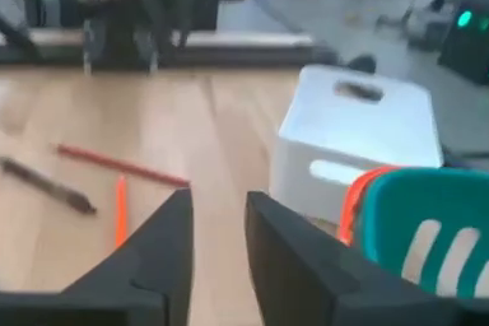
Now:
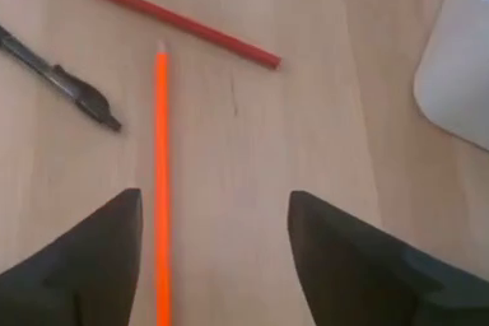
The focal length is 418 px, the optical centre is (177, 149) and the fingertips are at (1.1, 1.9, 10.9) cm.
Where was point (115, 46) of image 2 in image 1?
[94, 179]
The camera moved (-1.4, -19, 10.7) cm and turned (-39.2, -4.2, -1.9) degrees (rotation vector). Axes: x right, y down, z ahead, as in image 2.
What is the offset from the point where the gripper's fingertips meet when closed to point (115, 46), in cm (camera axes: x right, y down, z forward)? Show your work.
In image 1: (94, 179)
Lens distortion: small
Without the rotation = (94, 179) rotated by (39.2, 4.2, 1.9) degrees = (117, -146)
Disparity in y = -146 − 46 = -192 px
Pixels from centre = -146 − 149 = -295 px
Depth = (focal length × move down − pixels from centre × move ahead) / disparity = (418 × (-19) − (-295) × 10.7) / (-192) = (-7942 − (-3156.5)) / (-192) = -4785.5 / (-192) = 24.9 cm
Right of the camera = (x − centre x) × depth / focal length = (115 − 177) × 24.9 / 418 = -3.7 cm
Down from the camera = (y − centre y) × depth / focal length = (46 − 149) × 24.9 / 418 = -6.1 cm
From the fingertips = (right, down, depth) − fingertips = (-3.7, -6.1, 24.9) − (1.1, 1.9, 10.9) = (-4.8, -8.0, 14.0) cm
Between the fingers? no
